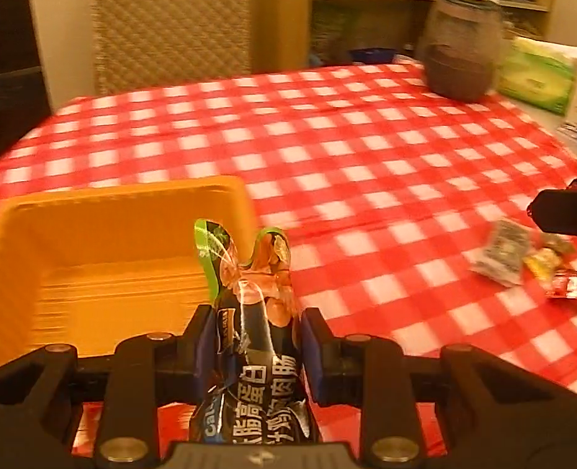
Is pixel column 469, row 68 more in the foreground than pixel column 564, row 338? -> no
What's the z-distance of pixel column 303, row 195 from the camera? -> about 47.8 cm
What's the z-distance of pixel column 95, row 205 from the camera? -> about 35.7 cm
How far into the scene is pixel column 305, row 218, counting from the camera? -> about 44.9 cm
